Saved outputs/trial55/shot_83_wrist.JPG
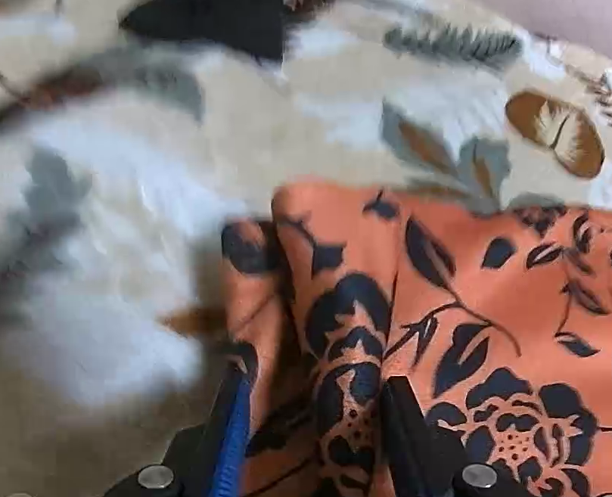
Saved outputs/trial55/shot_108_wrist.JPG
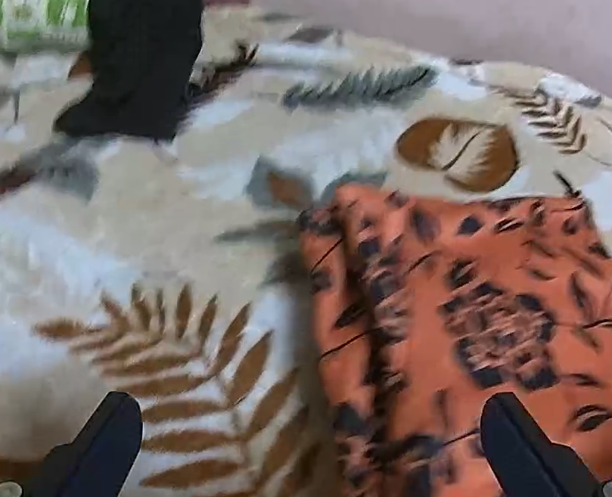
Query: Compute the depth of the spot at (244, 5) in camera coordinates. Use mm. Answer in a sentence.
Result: In camera coordinates, the spot at (244, 5) has a depth of 526 millimeters.
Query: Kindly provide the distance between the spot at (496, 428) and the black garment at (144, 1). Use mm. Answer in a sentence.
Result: The distance from the spot at (496, 428) to the black garment at (144, 1) is 473 millimeters.
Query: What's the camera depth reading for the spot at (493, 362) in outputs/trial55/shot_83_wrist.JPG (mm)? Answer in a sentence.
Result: Relative to the camera, the spot at (493, 362) in outputs/trial55/shot_83_wrist.JPG sits at a depth of 142 millimeters.
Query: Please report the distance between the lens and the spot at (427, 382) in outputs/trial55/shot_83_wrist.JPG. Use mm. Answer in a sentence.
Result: The spot at (427, 382) in outputs/trial55/shot_83_wrist.JPG appears at a camera distance of 132 millimeters.
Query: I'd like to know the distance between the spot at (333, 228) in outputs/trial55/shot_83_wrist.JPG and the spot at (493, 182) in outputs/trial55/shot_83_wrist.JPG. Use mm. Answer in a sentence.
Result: From the spot at (333, 228) in outputs/trial55/shot_83_wrist.JPG to the spot at (493, 182) in outputs/trial55/shot_83_wrist.JPG it is 210 millimeters.
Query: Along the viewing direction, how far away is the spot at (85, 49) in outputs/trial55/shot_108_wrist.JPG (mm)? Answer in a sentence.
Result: Along the camera's viewing axis, the spot at (85, 49) in outputs/trial55/shot_108_wrist.JPG is 423 millimeters out.
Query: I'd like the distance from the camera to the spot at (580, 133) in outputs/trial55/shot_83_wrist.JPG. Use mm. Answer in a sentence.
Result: The z-distance from the camera to the spot at (580, 133) in outputs/trial55/shot_83_wrist.JPG is 409 millimeters.
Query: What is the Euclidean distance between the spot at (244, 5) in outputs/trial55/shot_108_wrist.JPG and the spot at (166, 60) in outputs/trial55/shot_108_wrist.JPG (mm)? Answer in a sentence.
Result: The direct distance between the spot at (244, 5) in outputs/trial55/shot_108_wrist.JPG and the spot at (166, 60) in outputs/trial55/shot_108_wrist.JPG works out to 172 millimeters.
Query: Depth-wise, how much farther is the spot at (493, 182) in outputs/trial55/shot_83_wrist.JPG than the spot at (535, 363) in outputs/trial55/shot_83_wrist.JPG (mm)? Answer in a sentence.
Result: The depth offset of the spot at (493, 182) in outputs/trial55/shot_83_wrist.JPG relative to the spot at (535, 363) in outputs/trial55/shot_83_wrist.JPG is 163 millimeters.
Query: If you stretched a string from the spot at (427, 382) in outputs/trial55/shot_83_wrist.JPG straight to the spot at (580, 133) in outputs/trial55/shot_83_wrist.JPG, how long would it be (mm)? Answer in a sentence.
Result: The spot at (427, 382) in outputs/trial55/shot_83_wrist.JPG and the spot at (580, 133) in outputs/trial55/shot_83_wrist.JPG are 404 millimeters apart.
